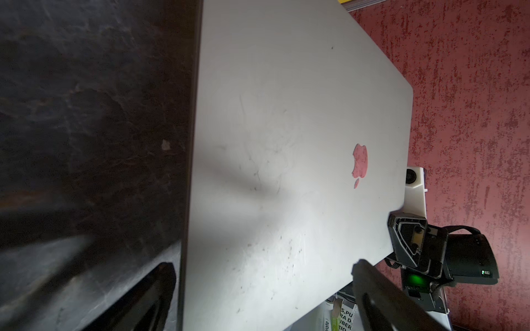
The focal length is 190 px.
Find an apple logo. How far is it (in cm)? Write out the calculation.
Location: (360, 165)
Edges: (359, 184), (361, 145)
Size in pixels = √((361 − 359)² + (184 − 145)²) = 39 px
Real size ≈ 3.8 cm
Distance from the camera = focal length × real size ÷ size in pixels = 190 × 3.8 ÷ 39 = 18.5 cm
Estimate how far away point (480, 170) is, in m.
0.554
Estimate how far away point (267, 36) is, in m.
0.096
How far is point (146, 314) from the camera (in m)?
0.078
